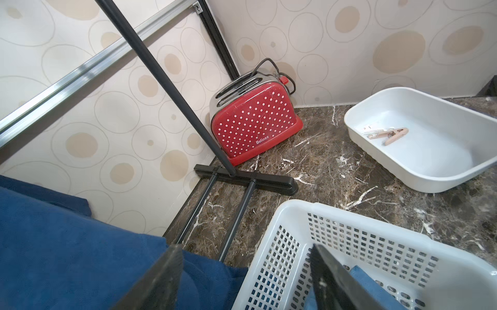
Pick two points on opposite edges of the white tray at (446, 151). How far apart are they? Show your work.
Actual size: about 19.3 cm
Edge pixels: (404, 183), (436, 97)
Apparent size = sqrt((436 - 404)^2 + (183 - 97)^2) = 92 px
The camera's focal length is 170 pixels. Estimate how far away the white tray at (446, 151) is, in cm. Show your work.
Depth = focal length * actual size / apparent size = 170 * 19.3 / 92 = 35.7 cm
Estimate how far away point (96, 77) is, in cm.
42.8
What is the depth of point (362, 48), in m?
0.49
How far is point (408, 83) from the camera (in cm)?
49.7
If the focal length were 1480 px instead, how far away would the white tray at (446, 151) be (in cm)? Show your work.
Depth = focal length * actual size / apparent size = 1480 * 19.3 / 92 = 310.5 cm
